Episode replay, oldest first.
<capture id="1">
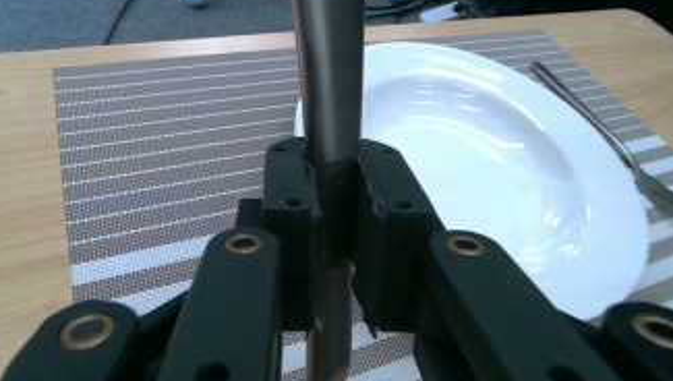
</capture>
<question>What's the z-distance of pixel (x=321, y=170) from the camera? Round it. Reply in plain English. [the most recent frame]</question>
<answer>The depth is 4 in.</answer>
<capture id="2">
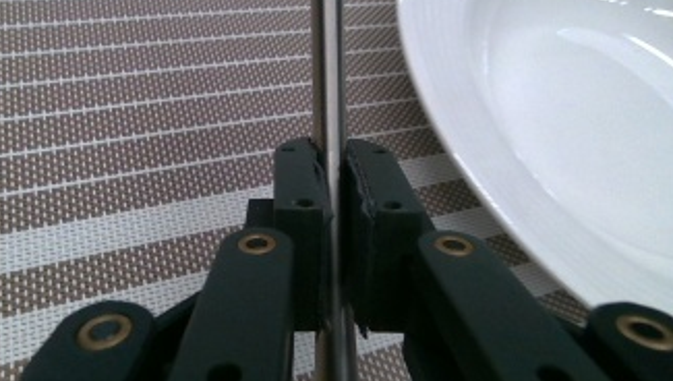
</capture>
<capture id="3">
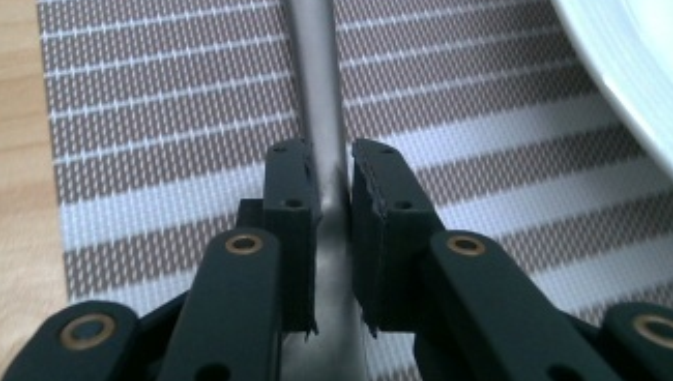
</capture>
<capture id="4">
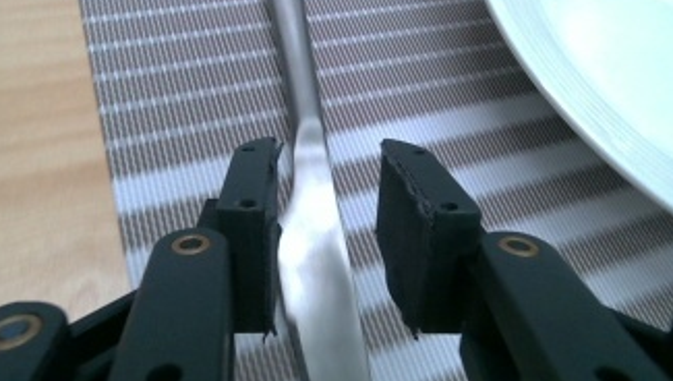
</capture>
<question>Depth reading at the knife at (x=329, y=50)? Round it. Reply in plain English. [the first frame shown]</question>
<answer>Roughly 3 in from the viewpoint.</answer>
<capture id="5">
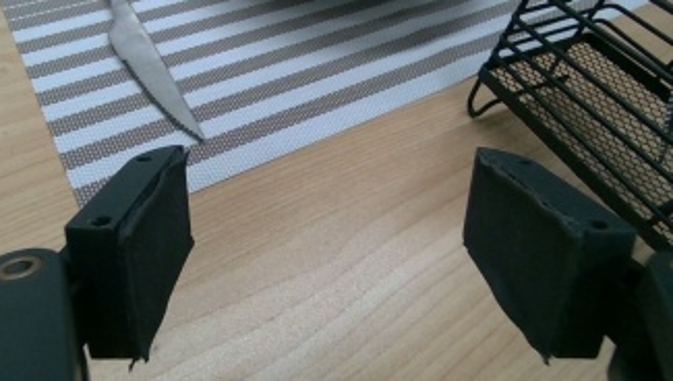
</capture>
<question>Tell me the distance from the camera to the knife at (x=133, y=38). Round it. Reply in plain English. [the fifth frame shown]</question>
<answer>Looks like 10 in.</answer>
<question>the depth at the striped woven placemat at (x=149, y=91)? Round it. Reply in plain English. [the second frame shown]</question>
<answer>Approximately 6 in.</answer>
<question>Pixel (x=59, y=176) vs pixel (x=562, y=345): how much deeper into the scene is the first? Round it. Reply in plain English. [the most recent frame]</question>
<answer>Close to 4 in.</answer>
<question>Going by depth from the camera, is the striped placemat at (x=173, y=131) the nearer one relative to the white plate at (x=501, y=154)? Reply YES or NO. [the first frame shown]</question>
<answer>YES</answer>
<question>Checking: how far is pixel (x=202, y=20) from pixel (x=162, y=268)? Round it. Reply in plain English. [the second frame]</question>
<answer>Approximately 4 in.</answer>
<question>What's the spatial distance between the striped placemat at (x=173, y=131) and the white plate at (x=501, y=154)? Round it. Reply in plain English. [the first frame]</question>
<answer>~9 in</answer>
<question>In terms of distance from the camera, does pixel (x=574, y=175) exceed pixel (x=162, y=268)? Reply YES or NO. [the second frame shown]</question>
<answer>YES</answer>
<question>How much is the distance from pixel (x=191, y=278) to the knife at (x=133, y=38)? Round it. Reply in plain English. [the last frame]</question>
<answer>About 6 in.</answer>
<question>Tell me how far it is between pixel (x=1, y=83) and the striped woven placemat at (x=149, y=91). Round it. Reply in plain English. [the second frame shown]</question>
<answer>Close to 2 in.</answer>
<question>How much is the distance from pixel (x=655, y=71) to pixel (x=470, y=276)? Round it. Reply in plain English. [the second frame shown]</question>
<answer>Around 8 in, point to point.</answer>
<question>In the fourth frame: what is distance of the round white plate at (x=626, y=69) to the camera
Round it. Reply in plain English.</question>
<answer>Approximately 7 in.</answer>
